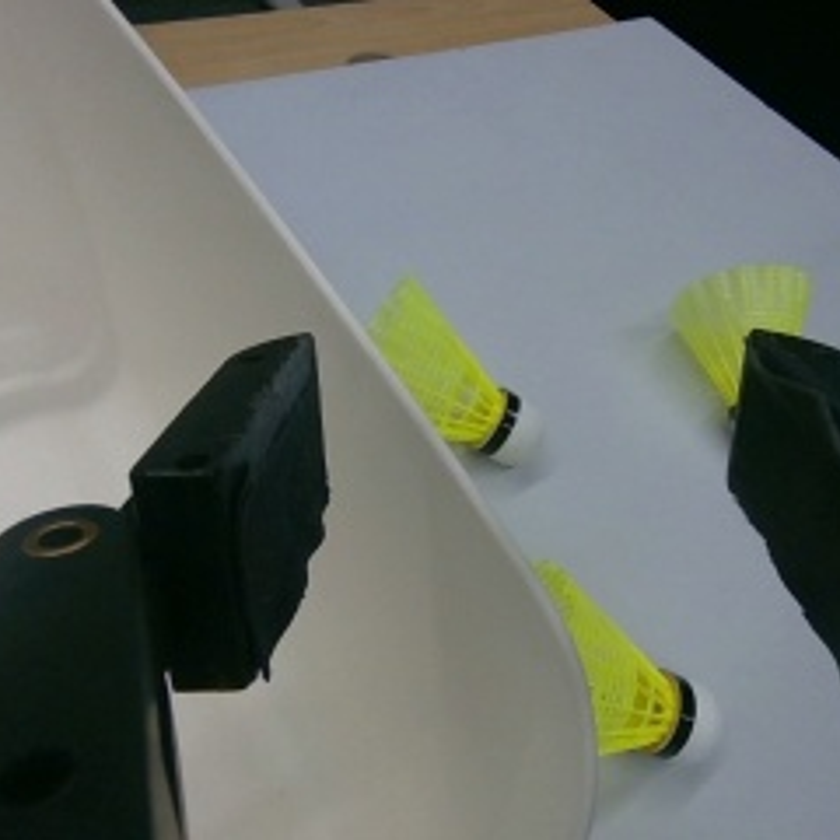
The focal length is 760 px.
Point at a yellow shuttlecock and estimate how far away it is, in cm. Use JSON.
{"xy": [743, 299], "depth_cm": 33.3}
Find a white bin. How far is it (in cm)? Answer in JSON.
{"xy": [19, 253], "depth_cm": 25.5}
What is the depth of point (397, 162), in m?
0.413
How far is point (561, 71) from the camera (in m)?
0.522
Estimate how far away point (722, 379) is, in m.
0.344
